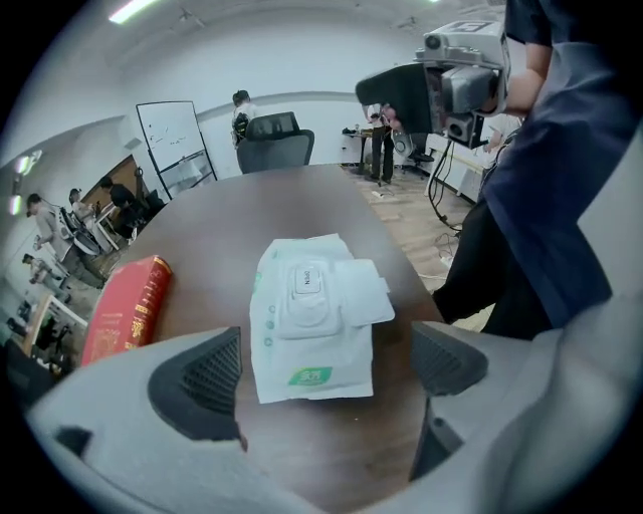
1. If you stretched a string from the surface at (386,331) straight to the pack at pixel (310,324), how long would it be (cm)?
9.4 cm
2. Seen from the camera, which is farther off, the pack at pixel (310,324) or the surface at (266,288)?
the surface at (266,288)
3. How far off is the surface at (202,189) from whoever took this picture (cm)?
53.4 cm
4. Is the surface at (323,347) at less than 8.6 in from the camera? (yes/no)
yes
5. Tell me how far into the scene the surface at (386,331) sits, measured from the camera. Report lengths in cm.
16.5 cm
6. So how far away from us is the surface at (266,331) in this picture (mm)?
132 mm
